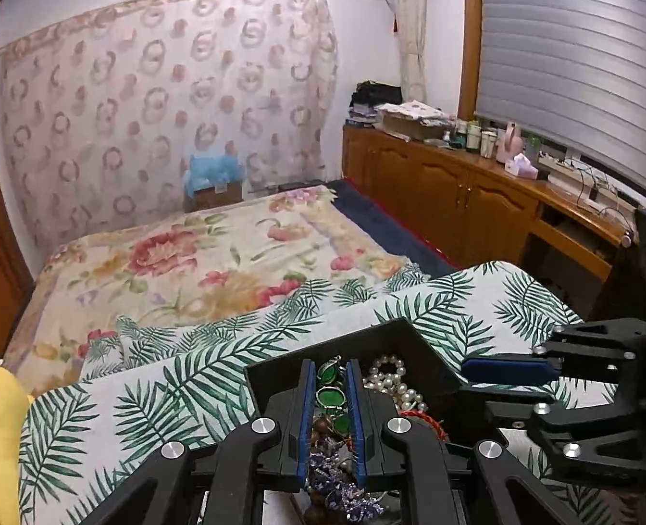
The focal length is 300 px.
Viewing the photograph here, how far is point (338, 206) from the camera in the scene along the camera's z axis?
1.258 m

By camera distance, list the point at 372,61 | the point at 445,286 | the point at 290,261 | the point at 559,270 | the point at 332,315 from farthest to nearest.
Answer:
the point at 372,61, the point at 559,270, the point at 290,261, the point at 445,286, the point at 332,315

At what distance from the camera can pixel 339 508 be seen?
0.413ft

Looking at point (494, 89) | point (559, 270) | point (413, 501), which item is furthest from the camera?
point (494, 89)

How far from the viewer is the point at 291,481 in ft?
0.199

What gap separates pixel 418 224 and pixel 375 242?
30.81 inches

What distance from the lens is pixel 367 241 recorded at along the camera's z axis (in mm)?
1015

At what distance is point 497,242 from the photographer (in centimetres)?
122.5

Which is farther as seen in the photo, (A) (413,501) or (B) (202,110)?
(B) (202,110)

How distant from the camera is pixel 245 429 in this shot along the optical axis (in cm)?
7.3

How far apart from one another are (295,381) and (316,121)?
205.1 centimetres

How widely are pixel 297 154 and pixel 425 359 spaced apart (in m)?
1.996

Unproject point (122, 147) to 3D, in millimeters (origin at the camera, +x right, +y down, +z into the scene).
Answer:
(-1219, -739, 1413)

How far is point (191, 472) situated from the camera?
58 millimetres

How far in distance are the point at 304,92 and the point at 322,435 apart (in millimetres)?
2071

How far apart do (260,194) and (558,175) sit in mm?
1877

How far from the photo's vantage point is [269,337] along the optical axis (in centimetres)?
27.1

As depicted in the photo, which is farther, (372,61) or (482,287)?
(372,61)

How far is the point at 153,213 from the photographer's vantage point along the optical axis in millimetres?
1713

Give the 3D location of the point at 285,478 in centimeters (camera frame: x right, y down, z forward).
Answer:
(-1.0, 5.5, 6.0)

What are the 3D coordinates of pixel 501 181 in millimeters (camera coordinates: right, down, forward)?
(794, -385, 1129)

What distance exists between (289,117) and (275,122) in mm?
101

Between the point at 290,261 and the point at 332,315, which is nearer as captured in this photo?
the point at 332,315
